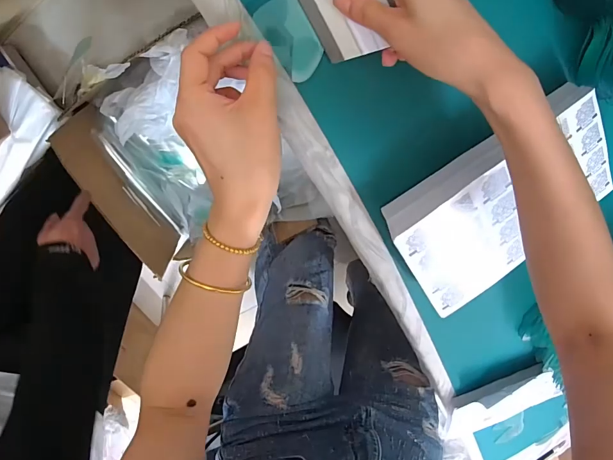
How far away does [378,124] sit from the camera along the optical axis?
12.79 inches

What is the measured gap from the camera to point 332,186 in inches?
14.05

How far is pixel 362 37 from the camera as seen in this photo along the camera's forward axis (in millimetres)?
264

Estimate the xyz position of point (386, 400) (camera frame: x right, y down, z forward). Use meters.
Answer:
(0.127, 0.263, 0.567)

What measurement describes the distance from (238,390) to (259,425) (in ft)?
0.236

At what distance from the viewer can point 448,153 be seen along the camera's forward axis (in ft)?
1.155

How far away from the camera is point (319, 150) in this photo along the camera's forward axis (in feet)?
1.099

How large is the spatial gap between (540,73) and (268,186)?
1.008ft

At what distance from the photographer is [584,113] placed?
0.997ft

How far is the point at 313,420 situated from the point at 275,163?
35.7cm

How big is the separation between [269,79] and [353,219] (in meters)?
0.167

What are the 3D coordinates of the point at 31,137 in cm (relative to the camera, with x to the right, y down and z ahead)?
(-71.2, -23.9, 83.0)

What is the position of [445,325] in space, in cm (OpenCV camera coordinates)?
(18.0, 12.2, 47.8)

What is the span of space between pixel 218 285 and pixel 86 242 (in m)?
0.295

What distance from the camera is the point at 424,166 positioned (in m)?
0.356

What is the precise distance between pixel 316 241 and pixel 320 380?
272 mm

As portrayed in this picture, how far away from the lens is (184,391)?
0.962 ft

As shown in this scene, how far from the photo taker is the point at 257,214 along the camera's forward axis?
0.263 m
